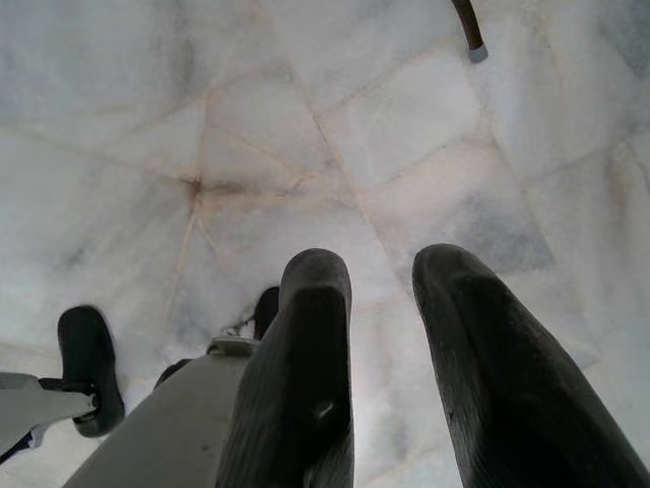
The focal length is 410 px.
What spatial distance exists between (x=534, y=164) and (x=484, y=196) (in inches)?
4.08

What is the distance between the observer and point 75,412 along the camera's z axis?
55.4 cm

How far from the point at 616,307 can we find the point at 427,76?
503mm

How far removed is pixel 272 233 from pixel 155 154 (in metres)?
0.222

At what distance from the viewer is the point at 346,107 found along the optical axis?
0.657 meters

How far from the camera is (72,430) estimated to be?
2.105 feet

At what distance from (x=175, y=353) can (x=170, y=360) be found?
14 mm

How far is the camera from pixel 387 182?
66.2 centimetres

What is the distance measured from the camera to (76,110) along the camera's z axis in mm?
634

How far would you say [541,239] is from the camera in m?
0.680

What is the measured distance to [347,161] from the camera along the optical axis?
657 millimetres

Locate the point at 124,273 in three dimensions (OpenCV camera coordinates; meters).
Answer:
(-0.315, 0.050, 0.637)

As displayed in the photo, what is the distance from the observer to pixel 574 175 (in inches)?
27.01

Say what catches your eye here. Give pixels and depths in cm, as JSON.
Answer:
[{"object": "table leg", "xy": [469, 27], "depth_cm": 62.0}]

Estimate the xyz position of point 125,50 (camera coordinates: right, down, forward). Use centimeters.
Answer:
(-31.5, -30.2, 63.7)
